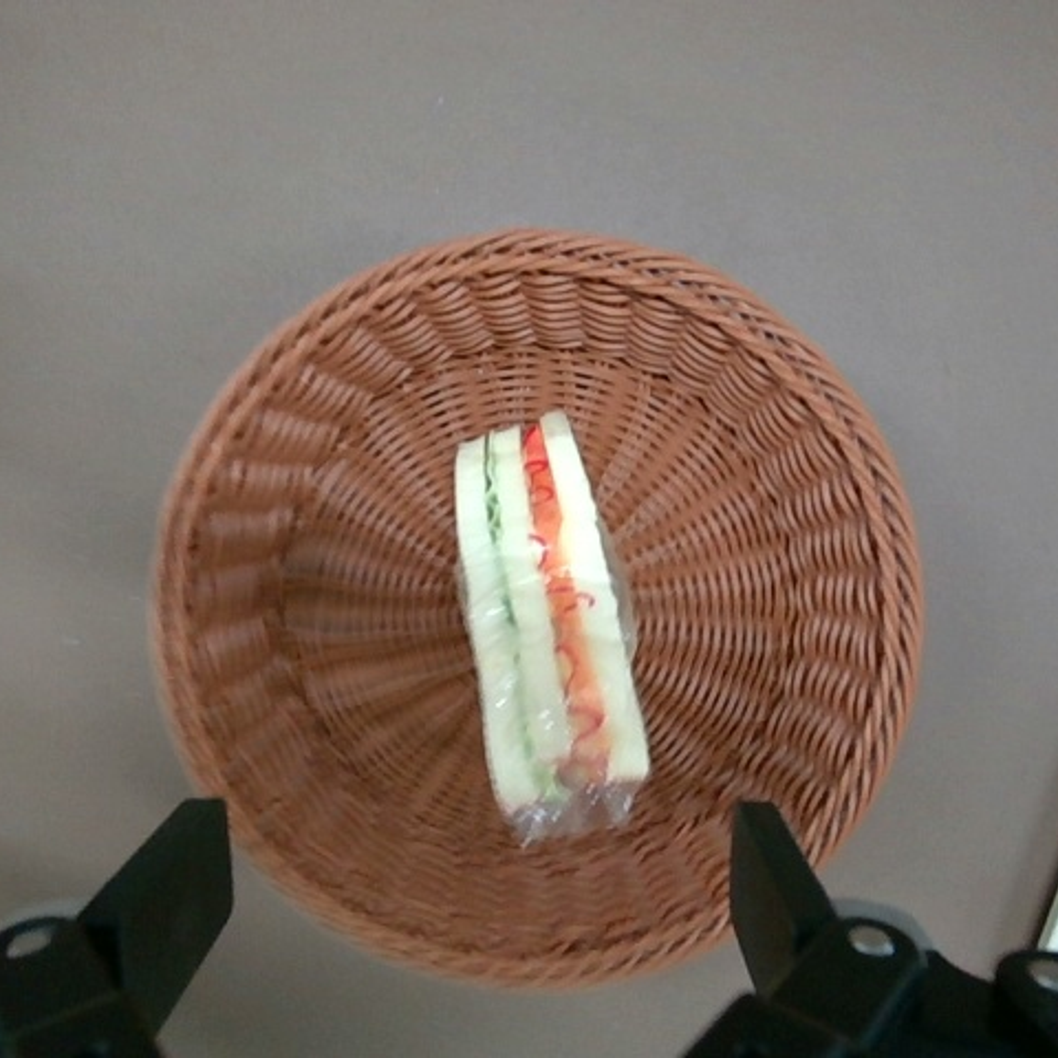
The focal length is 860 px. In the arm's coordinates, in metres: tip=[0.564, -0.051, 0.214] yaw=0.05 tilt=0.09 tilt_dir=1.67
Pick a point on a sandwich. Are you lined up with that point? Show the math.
Sandwich: at (545, 629)
Going straight down, the gripper lands at: (511, 680)
Error right in the picture: about 0.011 m
Error up in the picture: about 0.014 m
Picture right, in the arm's axes = (cos(yaw), sin(yaw)) = (cos(0.05), sin(0.05)) = (0.999, 0.050)
Picture up, in the arm's axes = (-sin(yaw), cos(yaw)) = (-0.050, 0.999)
Move = error right * picture right + error up * picture up = 0.011 * (0.999, 0.050) + 0.014 * (-0.050, 0.999) = (0.010, 0.015) m
Goal = tip + move = (0.564, -0.051) + (0.010, 0.015) = (0.574, -0.036) m
Distance to move = sqrt(0.010^2 + 0.015^2) = 0.018 m
Lined up (within 0.02 m)? 0.018 < 0.02, so yes
